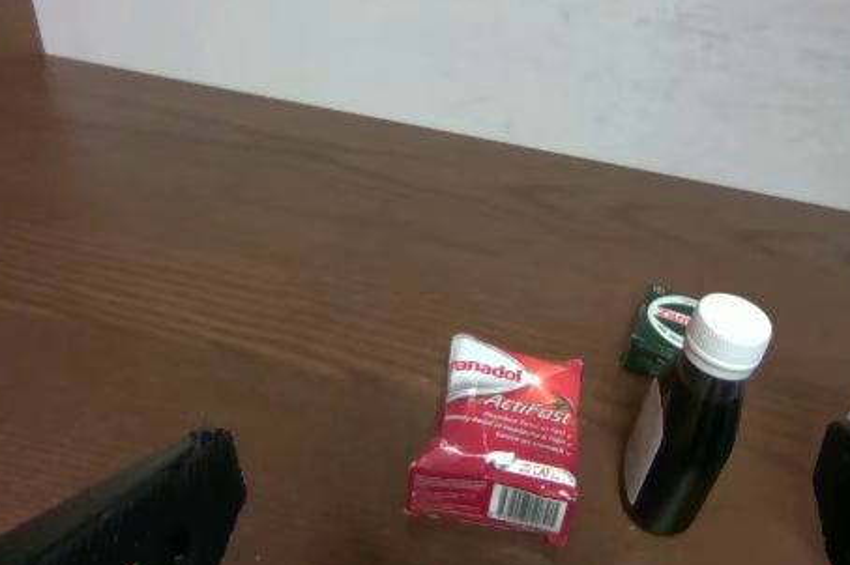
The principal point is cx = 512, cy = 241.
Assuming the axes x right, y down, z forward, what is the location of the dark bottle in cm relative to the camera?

(6.8, 7.3, 24.0)

